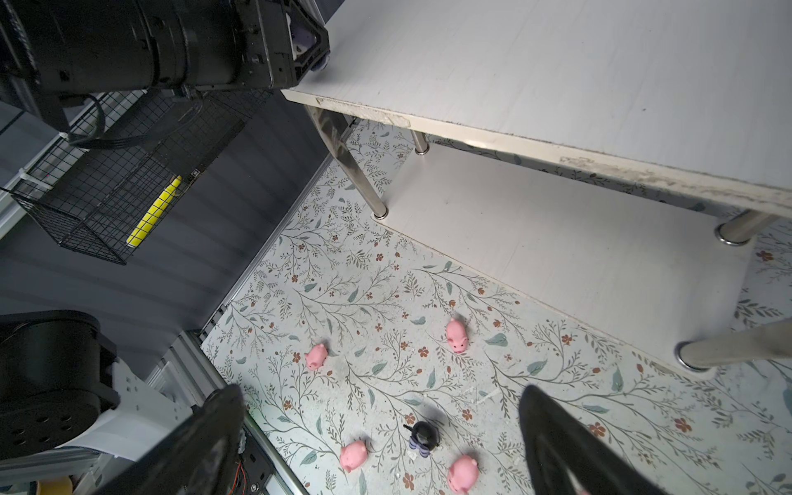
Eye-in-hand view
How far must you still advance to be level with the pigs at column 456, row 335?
About 270 mm
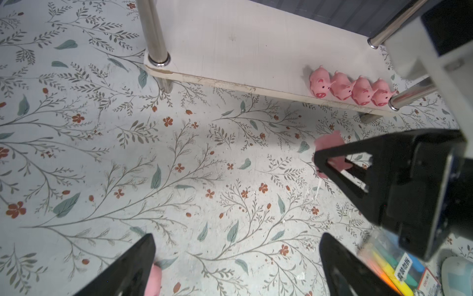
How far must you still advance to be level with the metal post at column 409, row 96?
About 264 mm
